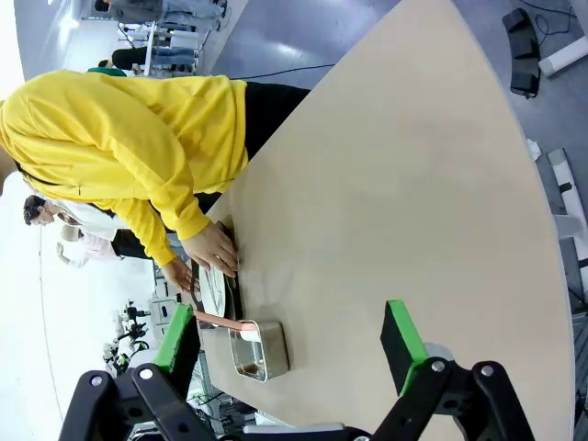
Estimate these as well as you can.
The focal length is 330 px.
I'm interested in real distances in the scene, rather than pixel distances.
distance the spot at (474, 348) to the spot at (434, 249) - 0.4ft
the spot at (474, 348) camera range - 1.0ft
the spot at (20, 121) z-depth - 1.8ft
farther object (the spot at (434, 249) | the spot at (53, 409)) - the spot at (53, 409)
